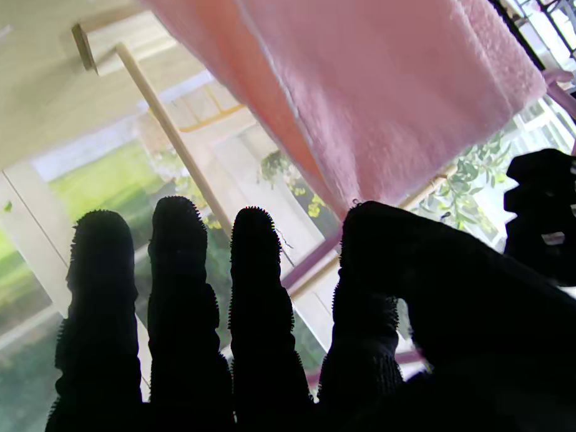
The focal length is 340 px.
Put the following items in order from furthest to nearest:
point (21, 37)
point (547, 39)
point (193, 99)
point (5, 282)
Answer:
point (547, 39)
point (193, 99)
point (5, 282)
point (21, 37)

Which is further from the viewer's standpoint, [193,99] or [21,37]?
[193,99]

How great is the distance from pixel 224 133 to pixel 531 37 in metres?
4.216

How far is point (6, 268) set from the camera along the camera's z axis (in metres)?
0.501

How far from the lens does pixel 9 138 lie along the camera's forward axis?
0.438 m

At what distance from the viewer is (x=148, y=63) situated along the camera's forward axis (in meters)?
0.478

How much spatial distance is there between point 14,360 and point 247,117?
21.51 inches

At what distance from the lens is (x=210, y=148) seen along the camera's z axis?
0.634 m

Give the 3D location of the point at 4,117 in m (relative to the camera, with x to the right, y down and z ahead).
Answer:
(-0.337, -0.118, 0.398)

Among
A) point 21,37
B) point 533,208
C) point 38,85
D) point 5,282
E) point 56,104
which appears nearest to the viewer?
point 533,208

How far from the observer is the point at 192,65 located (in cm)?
55.9

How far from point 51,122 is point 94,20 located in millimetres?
185

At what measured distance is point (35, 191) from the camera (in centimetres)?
53.5

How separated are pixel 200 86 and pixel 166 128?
313mm

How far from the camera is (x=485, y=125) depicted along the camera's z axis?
228mm

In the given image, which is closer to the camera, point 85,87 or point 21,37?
point 21,37

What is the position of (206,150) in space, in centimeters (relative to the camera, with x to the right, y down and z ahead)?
(-15.0, -12.0, 63.0)

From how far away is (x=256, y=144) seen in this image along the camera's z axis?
66.2 cm

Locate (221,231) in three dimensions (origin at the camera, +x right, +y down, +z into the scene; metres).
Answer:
(-0.118, 0.028, 0.601)

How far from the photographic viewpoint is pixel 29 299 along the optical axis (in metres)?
0.501

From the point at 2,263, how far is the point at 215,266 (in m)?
0.316

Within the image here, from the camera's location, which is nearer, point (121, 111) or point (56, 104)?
point (56, 104)

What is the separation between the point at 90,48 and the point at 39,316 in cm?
39.2
